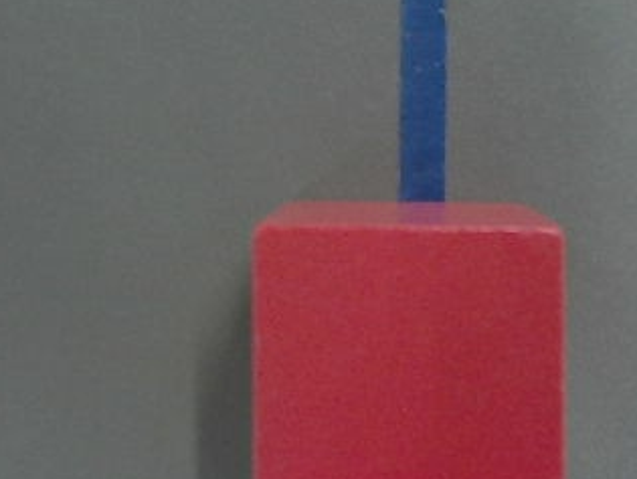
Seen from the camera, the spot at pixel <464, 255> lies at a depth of 15.3 centimeters.
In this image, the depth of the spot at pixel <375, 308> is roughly 15.6 centimeters.
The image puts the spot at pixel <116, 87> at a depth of 20.2 centimeters.
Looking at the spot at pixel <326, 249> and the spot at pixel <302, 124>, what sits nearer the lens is the spot at pixel <326, 249>.
